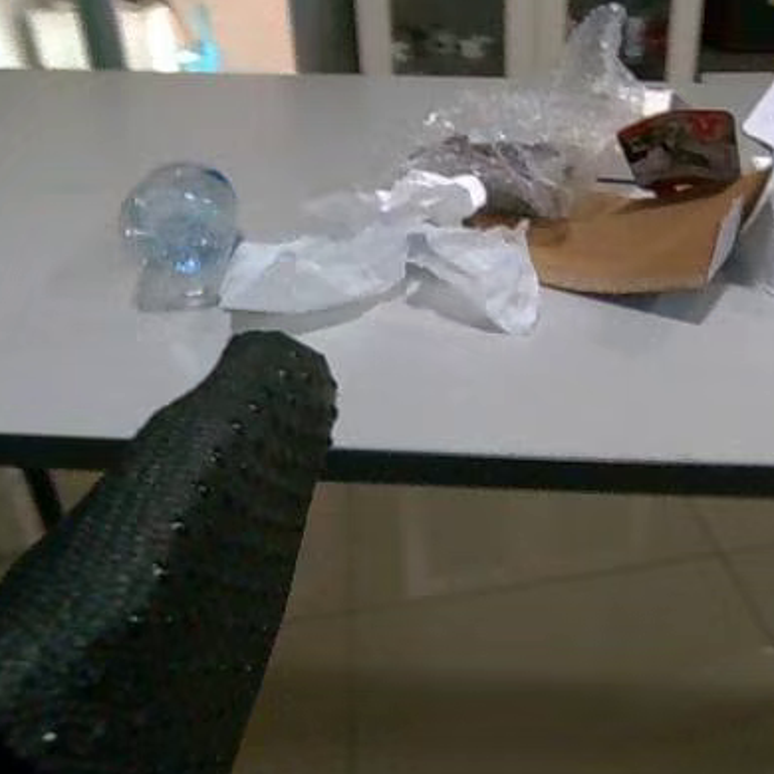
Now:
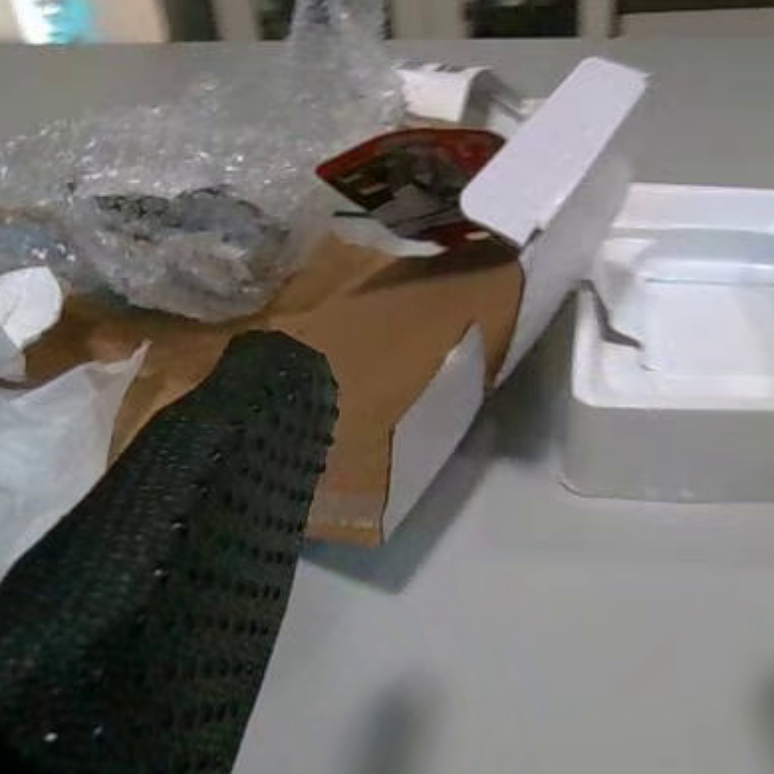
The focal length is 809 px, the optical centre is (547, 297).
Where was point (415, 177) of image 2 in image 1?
[666, 142]
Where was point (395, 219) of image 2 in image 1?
[643, 171]
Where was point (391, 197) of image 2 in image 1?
[646, 156]
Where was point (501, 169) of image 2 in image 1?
[761, 122]
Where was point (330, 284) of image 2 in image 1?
[596, 217]
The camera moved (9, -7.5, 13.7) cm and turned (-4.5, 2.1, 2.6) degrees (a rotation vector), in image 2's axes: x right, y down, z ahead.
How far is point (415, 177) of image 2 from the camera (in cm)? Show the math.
Same point in image 1: (666, 142)
Lens distortion: small
Without the rotation = (666, 142) rotated by (4.5, -2.1, -2.6) degrees = (629, 71)
Disparity in x = 629 - 415 = 214 px
Pixels from centre = 629 - 547 = 82 px
Depth = (focal length * move right - pixels from centre * move ahead) / disparity = (809 * 9 - 82 * 13.7) / 214 = (7281 - 1123.4) / 214 = 6157.6 / 214 = 28.8 cm
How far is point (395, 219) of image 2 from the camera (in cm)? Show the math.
Same point in image 1: (643, 171)
Lens distortion: small
Without the rotation = (643, 171) rotated by (4.5, -2.1, -2.6) degrees = (607, 102)
Disparity in x = 607 - 395 = 212 px
Pixels from centre = 607 - 547 = 60 px
Depth = (focal length * move right - pixels from centre * move ahead) / disparity = (809 * 9 - 60 * 13.7) / 212 = (7281 - 822) / 212 = 6459 / 212 = 30.5 cm
